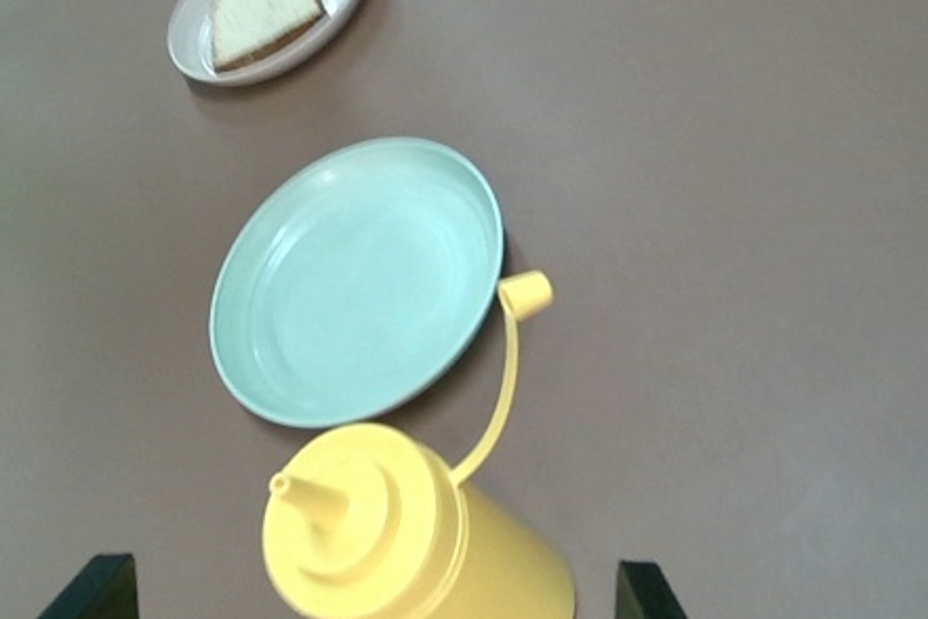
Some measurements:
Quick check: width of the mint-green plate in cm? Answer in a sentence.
I'd put it at 19.7 cm.
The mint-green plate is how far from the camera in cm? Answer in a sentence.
It's 51.1 cm away.
